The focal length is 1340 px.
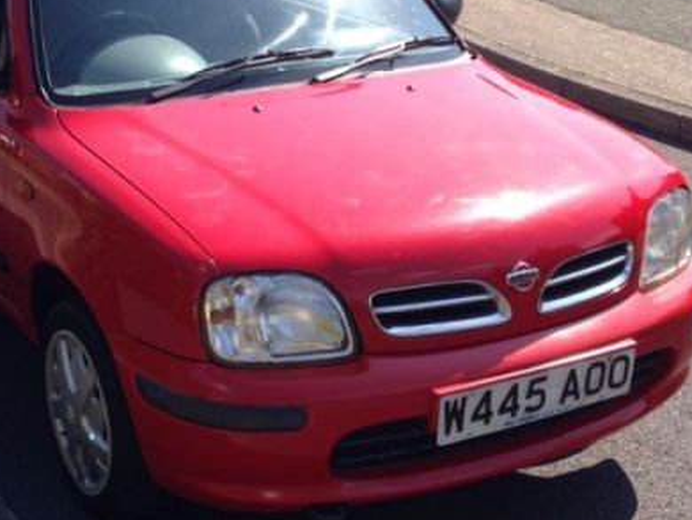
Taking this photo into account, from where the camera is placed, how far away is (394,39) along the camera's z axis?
4575mm

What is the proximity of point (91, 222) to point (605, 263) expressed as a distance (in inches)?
53.9

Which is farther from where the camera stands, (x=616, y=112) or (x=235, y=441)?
(x=616, y=112)

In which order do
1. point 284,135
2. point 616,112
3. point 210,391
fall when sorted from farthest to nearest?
point 616,112 > point 284,135 > point 210,391

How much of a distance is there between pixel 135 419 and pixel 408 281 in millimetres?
785

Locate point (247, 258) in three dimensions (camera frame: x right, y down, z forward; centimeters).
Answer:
(-24, 0, 323)

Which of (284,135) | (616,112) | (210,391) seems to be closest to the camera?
(210,391)

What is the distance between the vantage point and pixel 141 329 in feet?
10.9

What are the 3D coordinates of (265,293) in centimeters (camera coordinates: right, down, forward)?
(-19, 8, 323)

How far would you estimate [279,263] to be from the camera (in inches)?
127

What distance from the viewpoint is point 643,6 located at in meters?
10.9

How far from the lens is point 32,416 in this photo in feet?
14.5

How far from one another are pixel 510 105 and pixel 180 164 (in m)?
1.13

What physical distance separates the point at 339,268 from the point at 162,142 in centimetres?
80

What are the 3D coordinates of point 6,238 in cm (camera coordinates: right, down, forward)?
(-106, -6, 412)

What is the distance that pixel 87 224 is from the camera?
354 cm

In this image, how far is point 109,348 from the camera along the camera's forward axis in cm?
348

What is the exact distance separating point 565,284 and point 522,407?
347 mm

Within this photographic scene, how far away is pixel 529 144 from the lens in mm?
3887

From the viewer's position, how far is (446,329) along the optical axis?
3.34 meters

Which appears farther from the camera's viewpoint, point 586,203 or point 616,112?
point 616,112

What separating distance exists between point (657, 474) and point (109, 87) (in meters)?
2.01

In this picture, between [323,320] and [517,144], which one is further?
[517,144]
